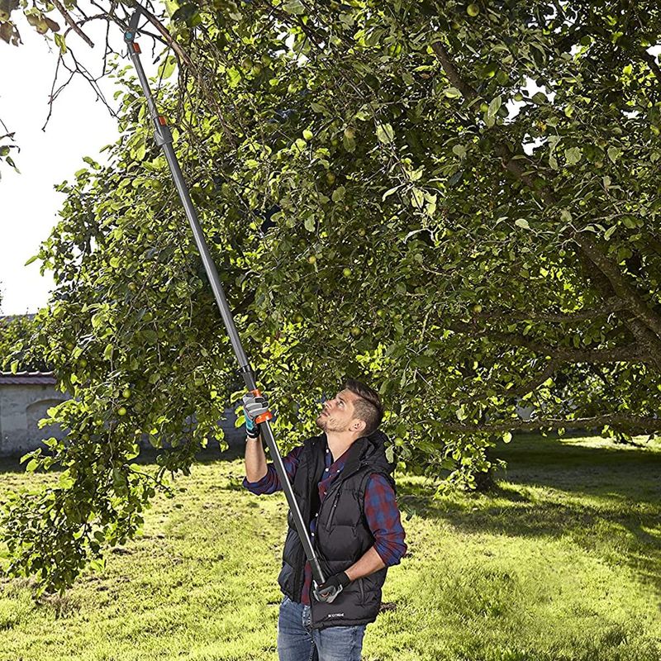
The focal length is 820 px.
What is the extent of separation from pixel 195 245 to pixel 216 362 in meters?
0.85

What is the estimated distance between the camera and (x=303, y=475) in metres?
3.49

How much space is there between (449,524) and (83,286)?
9820mm

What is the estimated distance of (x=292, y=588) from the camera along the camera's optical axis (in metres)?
3.32

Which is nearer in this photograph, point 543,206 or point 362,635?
point 362,635

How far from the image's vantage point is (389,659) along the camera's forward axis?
724 centimetres

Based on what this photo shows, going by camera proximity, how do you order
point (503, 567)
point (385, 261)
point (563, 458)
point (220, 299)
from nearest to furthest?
1. point (220, 299)
2. point (385, 261)
3. point (503, 567)
4. point (563, 458)

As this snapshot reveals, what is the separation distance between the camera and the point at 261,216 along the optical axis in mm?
4355

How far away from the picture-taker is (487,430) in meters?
5.70

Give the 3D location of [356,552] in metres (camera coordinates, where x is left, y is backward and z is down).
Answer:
(-0.10, -3.25, 0.88)

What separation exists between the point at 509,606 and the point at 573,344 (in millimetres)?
4013

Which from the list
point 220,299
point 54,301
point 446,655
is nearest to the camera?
point 220,299

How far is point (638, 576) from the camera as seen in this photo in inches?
393

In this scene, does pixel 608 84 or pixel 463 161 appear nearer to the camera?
pixel 463 161

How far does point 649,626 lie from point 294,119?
6.52 meters

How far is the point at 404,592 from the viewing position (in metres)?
9.28

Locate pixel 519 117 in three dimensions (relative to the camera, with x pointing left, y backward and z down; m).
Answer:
(-0.96, -4.14, -1.08)

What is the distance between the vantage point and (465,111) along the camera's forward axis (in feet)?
12.5

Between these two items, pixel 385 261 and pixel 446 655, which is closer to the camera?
pixel 385 261

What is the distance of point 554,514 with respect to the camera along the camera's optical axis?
13938mm

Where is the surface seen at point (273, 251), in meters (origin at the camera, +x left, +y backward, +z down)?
(0.25, -3.57, -0.34)

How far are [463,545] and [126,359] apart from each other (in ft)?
29.0

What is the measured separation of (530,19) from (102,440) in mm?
2908
